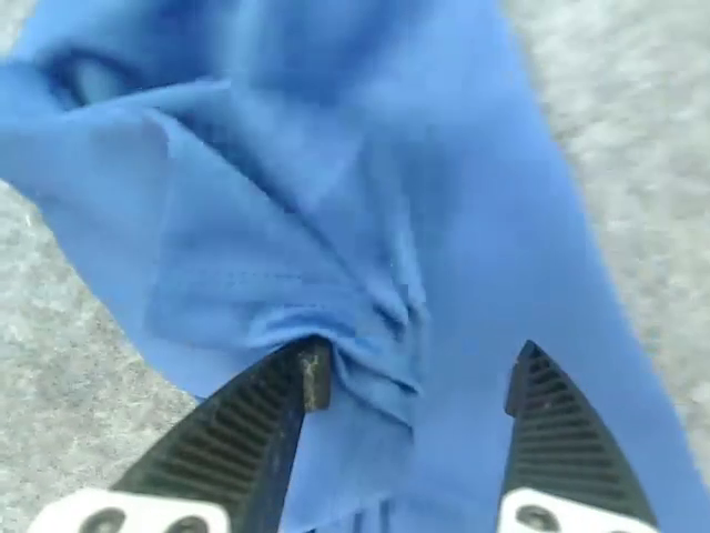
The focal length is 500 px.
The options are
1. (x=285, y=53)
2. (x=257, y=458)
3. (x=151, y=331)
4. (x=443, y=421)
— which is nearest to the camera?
(x=257, y=458)

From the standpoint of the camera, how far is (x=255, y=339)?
13.0 cm

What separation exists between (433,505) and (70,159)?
14.5 cm

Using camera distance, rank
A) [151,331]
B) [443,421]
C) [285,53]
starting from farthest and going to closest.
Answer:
1. [443,421]
2. [151,331]
3. [285,53]

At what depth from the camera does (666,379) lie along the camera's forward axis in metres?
0.16

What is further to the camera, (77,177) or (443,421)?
(443,421)

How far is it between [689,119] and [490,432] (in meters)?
0.10

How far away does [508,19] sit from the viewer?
0.380ft

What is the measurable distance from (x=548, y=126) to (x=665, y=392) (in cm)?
9.2

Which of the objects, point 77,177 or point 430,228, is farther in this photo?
point 430,228

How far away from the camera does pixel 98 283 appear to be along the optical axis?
12.7cm

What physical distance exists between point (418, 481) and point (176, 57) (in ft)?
0.45

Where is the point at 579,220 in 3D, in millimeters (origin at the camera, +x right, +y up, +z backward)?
(56, 12, -131)

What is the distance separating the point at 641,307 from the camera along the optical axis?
15.0cm

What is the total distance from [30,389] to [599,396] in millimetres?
177

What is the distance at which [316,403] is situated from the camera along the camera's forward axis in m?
0.12

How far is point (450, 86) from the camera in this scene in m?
0.12

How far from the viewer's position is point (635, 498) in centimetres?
7.8

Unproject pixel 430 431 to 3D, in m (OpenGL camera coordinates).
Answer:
(0.020, -0.050, -0.153)

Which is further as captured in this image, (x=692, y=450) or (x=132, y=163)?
(x=692, y=450)

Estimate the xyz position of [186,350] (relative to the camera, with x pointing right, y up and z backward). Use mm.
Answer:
(-48, -22, -135)

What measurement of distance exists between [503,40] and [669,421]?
12.4 centimetres

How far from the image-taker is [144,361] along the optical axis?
0.15m
